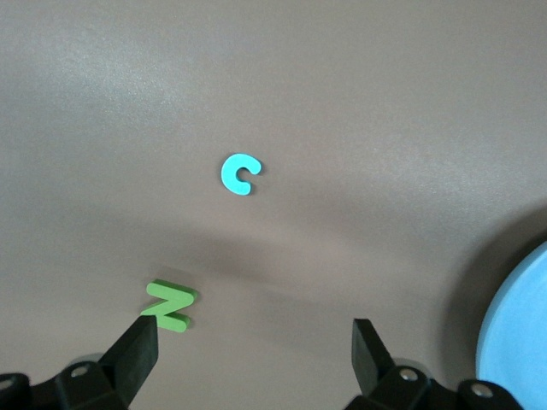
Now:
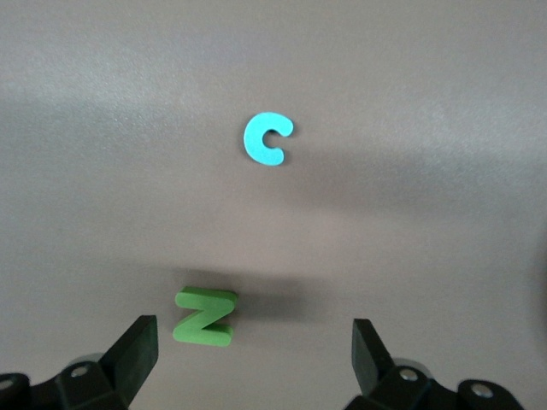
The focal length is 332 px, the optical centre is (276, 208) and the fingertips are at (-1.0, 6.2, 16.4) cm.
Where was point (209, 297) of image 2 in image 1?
[175, 290]
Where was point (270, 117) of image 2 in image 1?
[244, 158]
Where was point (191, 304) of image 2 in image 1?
[159, 294]
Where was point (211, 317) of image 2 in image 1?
[174, 306]
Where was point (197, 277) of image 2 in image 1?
[168, 272]
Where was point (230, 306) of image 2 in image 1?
[190, 299]
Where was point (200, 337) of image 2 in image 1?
[162, 322]
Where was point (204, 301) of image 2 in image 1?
[170, 292]
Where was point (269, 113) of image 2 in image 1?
[244, 154]
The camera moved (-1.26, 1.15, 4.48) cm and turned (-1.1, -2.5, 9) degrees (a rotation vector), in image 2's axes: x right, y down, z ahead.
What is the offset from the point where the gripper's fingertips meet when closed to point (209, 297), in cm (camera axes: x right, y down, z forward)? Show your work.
In image 1: (175, 290)
Lens distortion: small
With the camera's turn undone = (175, 290) rotated by (1.1, 2.5, -9) degrees = (204, 296)
Shift in x = 204 - 209 = -5 px, too small to triangulate
Estimated depth ~ 17.6 cm
Right of the camera = (x - centre x) * depth / focal length = (209 - 276) * 17.6 / 332 = -3.6 cm
Down from the camera = (y - centre y) * depth / focal length = (297 - 208) * 17.6 / 332 = 4.7 cm
From the fingertips = (right, down, depth) - fingertips = (-3.6, 4.7, 17.6) - (-1.0, 6.2, 16.4) = (-2.6, -1.5, 1.2) cm
If I closed now, would that point be between the fingertips? maybe
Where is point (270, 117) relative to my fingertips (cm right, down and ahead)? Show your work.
In image 1: (244, 158)
Lens distortion: small
With the camera's turn undone = (244, 158) rotated by (1.1, 2.5, -9) degrees = (251, 156)
Shift in y = 156 - 117 = 39 px
Pixels from centre = 156 - 208 = -52 px
Depth = (focal length * move down - pixels from centre * move ahead) / shift = (332 * 1.15 - (-52) * 4.48) / 39 = (381.8 - (-232.96)) / 39 = 614.76 / 39 = 15.8 cm
Right of the camera = (x - centre x) * depth / focal length = (270 - 276) * 15.8 / 332 = -0.3 cm
Down from the camera = (y - centre y) * depth / focal length = (117 - 208) * 15.8 / 332 = -4.3 cm
From the fingertips = (right, down, depth) - fingertips = (-0.3, -4.3, 15.8) - (-1.0, 6.2, 16.4) = (0.7, -10.5, -0.6) cm
If I closed now, would that point be between the fingertips? no
